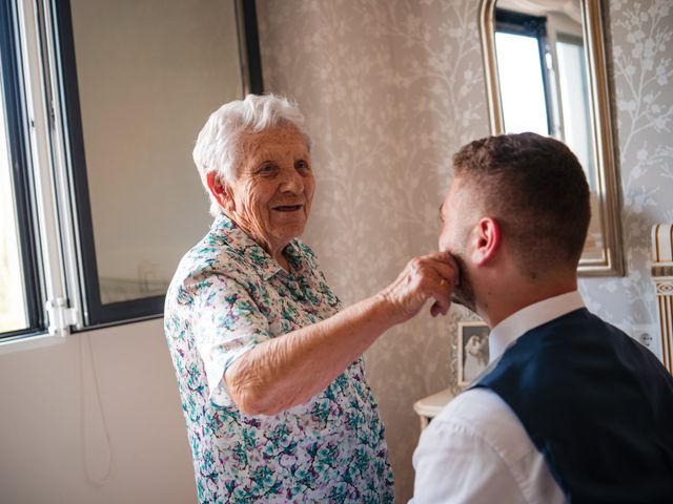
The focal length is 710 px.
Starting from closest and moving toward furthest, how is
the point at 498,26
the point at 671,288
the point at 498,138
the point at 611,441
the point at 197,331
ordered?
the point at 611,441 → the point at 498,138 → the point at 197,331 → the point at 671,288 → the point at 498,26

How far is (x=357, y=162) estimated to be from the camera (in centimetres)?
290

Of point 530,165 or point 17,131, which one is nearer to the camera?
point 530,165

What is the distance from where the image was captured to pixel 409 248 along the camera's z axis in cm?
305

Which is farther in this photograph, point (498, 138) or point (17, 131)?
point (17, 131)

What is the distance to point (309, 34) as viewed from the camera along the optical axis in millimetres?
2830

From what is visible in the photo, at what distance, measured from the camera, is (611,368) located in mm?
963

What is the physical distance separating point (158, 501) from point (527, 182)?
6.19 feet

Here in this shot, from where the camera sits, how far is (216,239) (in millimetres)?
1490

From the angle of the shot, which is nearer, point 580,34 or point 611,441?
point 611,441

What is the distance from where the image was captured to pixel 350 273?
2.86 meters

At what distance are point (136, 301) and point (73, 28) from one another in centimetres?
89

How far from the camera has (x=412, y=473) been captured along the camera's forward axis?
9.84 ft

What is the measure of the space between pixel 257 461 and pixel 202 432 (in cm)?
13

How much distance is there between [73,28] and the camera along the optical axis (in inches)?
87.2

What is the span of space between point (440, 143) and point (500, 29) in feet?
1.63

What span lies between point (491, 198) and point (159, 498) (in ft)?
6.02

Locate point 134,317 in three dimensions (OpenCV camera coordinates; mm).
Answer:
(-672, 218, 2357)

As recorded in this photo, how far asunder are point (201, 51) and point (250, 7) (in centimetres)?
32

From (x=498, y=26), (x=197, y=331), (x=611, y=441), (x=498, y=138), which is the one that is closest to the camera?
(x=611, y=441)

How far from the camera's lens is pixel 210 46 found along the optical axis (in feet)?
8.94

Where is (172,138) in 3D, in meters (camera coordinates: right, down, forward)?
(-0.59, -0.41, 2.54)

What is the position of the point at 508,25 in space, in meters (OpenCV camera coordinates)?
(0.64, -0.84, 2.64)
